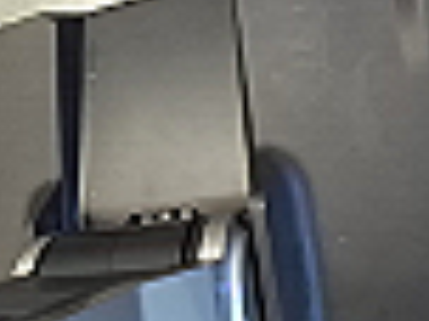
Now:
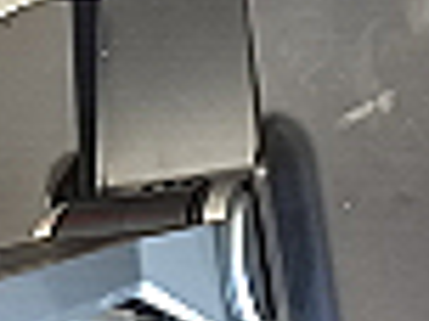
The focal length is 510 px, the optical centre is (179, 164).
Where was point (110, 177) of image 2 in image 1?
[93, 205]
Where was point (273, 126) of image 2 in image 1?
[268, 159]
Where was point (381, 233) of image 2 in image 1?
[378, 270]
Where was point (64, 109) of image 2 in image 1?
[47, 134]
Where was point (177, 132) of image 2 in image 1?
[165, 159]
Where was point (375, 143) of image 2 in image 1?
[371, 177]
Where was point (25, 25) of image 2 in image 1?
[6, 44]
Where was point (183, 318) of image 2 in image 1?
out of view
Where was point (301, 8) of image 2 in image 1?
[296, 38]
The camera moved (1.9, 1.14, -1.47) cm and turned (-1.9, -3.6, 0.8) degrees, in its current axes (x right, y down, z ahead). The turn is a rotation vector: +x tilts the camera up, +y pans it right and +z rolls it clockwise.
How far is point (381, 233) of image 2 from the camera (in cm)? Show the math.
In image 1: (378, 270)
Lens distortion: small
Corrected for the turn = (378, 270) rotated by (1.9, 3.6, -0.8) degrees = (416, 252)
Disparity in x = 416 - 381 = 35 px
Pixels from centre = 416 - 179 = 237 px
Depth = (focal length * move right - pixels from centre * move ahead) / disparity = (510 * 1.9 - 237 * (-1.47)) / 35 = (969 - (-348.39)) / 35 = 1317.39 / 35 = 37.6 cm
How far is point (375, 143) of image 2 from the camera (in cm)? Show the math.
In image 1: (371, 177)
Lens distortion: small
Corrected for the turn = (371, 177) rotated by (1.9, 3.6, -0.8) degrees = (409, 157)
Disparity in x = 409 - 375 = 34 px
Pixels from centre = 409 - 179 = 230 px
Depth = (focal length * move right - pixels from centre * move ahead) / disparity = (510 * 1.9 - 230 * (-1.47)) / 34 = (969 - (-338.1)) / 34 = 1307.1 / 34 = 38.4 cm
